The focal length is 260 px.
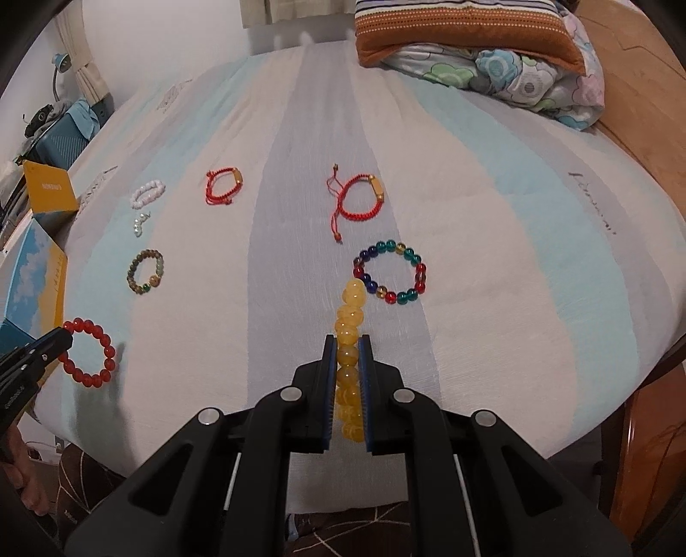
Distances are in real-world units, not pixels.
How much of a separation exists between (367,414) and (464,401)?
145 millimetres

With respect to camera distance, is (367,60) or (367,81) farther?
(367,60)

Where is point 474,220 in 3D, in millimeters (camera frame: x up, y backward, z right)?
(66, -266, 138)

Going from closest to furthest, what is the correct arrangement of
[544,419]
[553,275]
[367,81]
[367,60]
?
[544,419] < [553,275] < [367,81] < [367,60]

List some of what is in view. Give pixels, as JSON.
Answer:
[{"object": "multicoloured glass bead bracelet", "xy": [390, 272]}, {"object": "yellow bead bracelet", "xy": [350, 325]}]

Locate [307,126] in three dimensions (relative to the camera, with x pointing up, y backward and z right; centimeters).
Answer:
(26.4, -39.9, -7.4)

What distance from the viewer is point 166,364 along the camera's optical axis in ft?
0.631

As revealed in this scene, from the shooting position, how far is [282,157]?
1.114ft

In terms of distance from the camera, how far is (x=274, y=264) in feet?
0.798

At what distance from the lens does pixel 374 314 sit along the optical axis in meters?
0.218

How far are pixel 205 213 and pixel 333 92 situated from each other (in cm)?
44.6

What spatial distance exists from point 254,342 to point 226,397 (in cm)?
5.4

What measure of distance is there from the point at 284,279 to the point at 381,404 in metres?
0.180

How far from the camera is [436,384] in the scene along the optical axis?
0.185 metres

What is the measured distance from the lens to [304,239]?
0.843ft

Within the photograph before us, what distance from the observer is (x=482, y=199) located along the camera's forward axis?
0.928 ft

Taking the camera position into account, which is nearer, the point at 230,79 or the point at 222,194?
the point at 222,194

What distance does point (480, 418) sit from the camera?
0.061m
